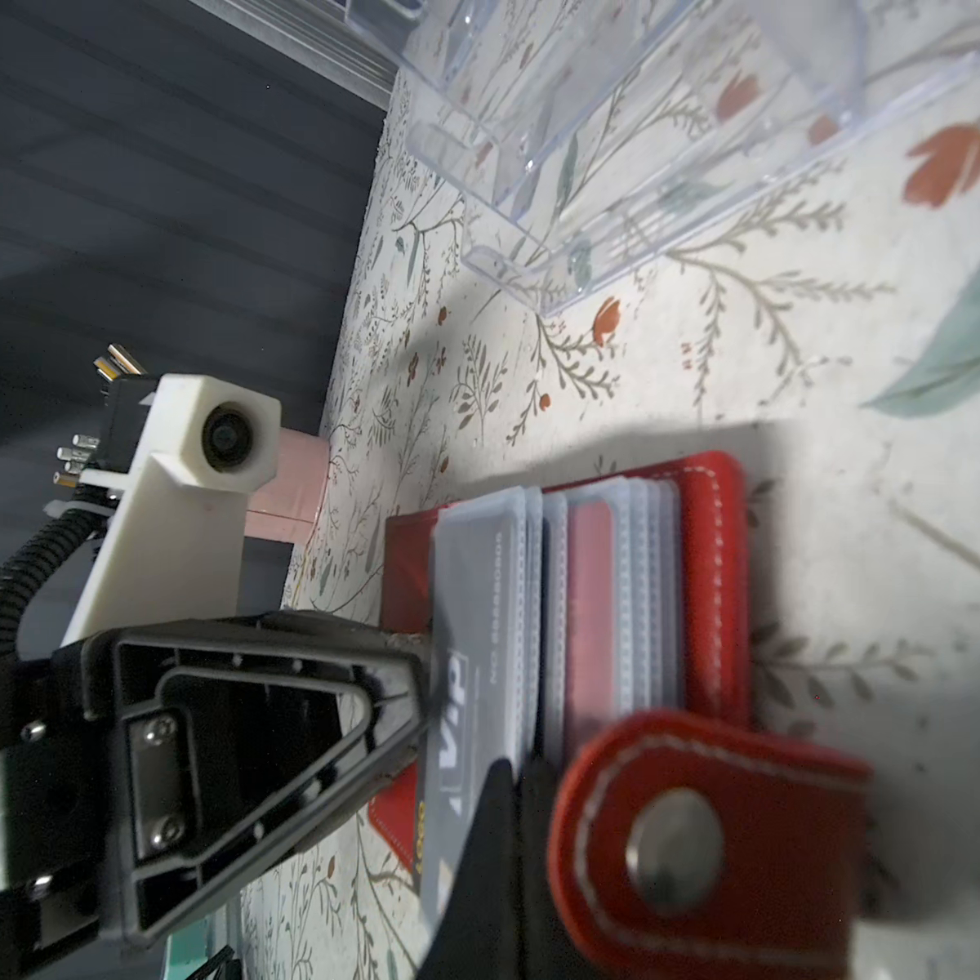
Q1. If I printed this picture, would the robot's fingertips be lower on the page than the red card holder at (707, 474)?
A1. Yes.

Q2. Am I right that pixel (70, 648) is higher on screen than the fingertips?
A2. Yes.

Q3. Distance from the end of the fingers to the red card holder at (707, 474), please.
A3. Right now, the red card holder at (707, 474) is 59 mm from the gripper tips.

